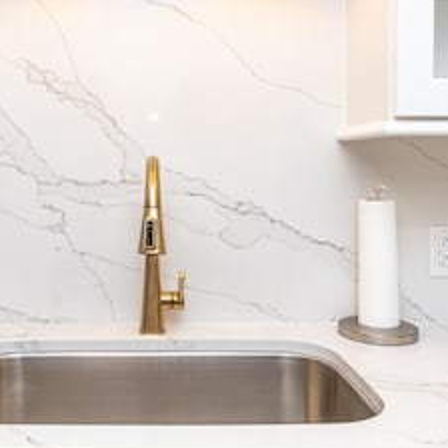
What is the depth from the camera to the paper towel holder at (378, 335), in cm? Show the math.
Edge pixels: (336, 328), (419, 336)
Real size across the line of sight ≈ 17.5 cm
Size in the image = √((419 - 336)² + (336 - 328)²) = 83 px
Focal length ≈ 620 px
Depth = focal length · real size / size in the image = 620 · 17.5 / 83 = 130.7 cm
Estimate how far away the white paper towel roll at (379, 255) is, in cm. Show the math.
Edge pixels: (379, 197), (379, 329)
Real size across the line of sight ≈ 28.1 cm
Size in the image = 329 - 197 = 132 px
Depth = focal length · real size / size in the image = 620 · 28.1 / 132 = 132.0 cm
